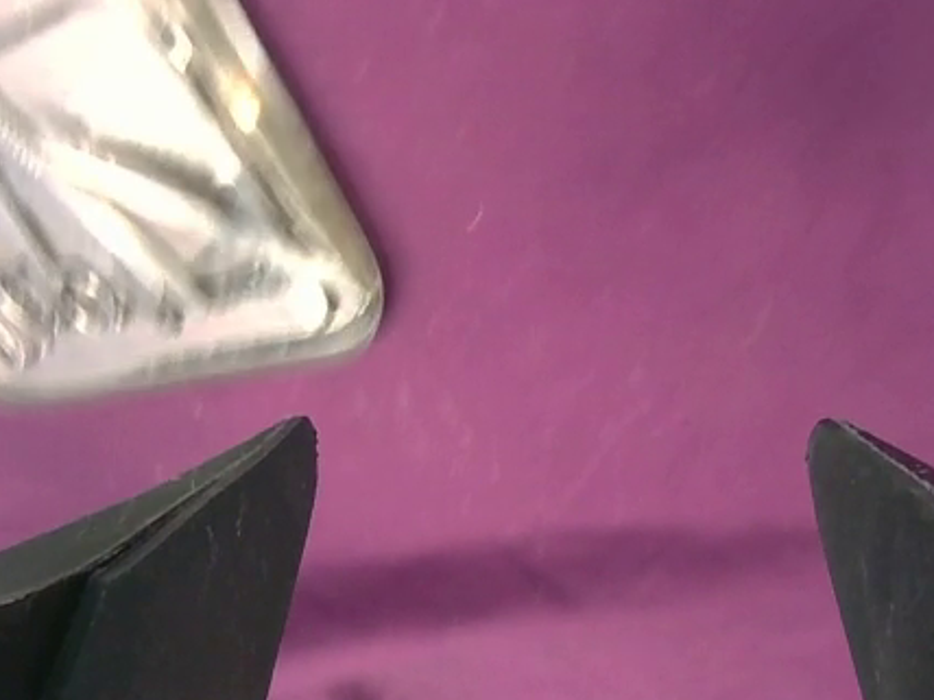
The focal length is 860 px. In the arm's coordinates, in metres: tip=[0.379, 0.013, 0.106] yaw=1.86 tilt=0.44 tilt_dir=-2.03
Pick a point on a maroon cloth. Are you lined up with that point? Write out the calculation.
Maroon cloth: at (651, 66)
Where the gripper would land: (686, 212)
Error right in the picture ~ -0.011 m
Error up in the picture ~ 0.038 m
Picture right, in the arm's axes = (cos(yaw), sin(yaw)) = (cos(1.86), sin(1.86)) = (-0.285, 0.958)
Picture up, in the arm's axes = (-sin(yaw), cos(yaw)) = (-0.958, -0.285)
Move = error right * picture right + error up * picture up = -0.011 * (-0.285, 0.958) + 0.038 * (-0.958, -0.285) = (-0.033, -0.021) m
Goal = tip + move = (0.379, 0.013) + (-0.033, -0.021) = (0.346, -0.008) m
Distance to move = sqrt((-0.033)**2 + (-0.021)**2) = 0.039 m
Lined up (within 0.02 m)? 0.039 >= 0.02, so no
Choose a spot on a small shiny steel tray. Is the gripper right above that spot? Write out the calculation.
Small shiny steel tray: at (99, 201)
Where the gripper would land: (686, 212)
Error right in the picture ~ -0.203 m
Error up in the picture ~ -0.024 m
Picture right, in the arm's axes = (cos(yaw), sin(yaw)) = (cos(1.86), sin(1.86)) = (-0.285, 0.958)
Picture up, in the arm's axes = (-sin(yaw), cos(yaw)) = (-0.958, -0.285)
Move = error right * picture right + error up * picture up = -0.203 * (-0.285, 0.958) + (-0.024) * (-0.958, -0.285) = (0.081, -0.188) m
Goal = tip + move = (0.379, 0.013) + (0.081, -0.188) = (0.460, -0.175) m
Distance to move = sqrt(0.081**2 + (-0.188)**2) = 0.205 m
Lined up (within 0.02 m)? 0.205 >= 0.02, so no
